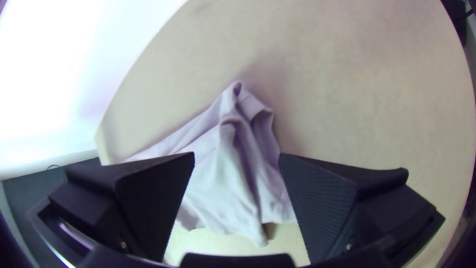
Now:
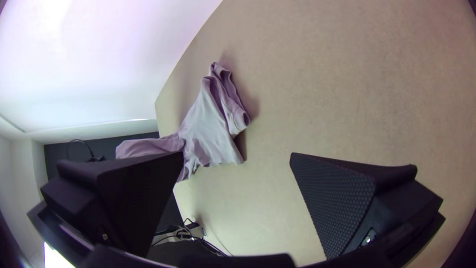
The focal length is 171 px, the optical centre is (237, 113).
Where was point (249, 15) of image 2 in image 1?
[178, 73]
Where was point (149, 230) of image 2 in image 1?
on the gripper
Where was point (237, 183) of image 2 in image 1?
[189, 240]
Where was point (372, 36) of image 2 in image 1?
[338, 139]
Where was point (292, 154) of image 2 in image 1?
on the gripper
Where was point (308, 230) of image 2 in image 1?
out of view
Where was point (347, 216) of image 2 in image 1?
on the gripper
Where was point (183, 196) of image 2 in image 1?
hidden
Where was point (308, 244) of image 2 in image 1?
out of view
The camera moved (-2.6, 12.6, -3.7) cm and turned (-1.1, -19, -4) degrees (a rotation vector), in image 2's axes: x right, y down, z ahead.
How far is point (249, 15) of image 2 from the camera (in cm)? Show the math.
Match in image 1: (178, 73)
Lens distortion: too large to triangulate
Depth by eye ≈ 29.7 cm
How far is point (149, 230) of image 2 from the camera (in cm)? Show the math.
Match in image 1: it moves with the camera, so can't triangulate
Depth by eye ≈ 6.0 cm
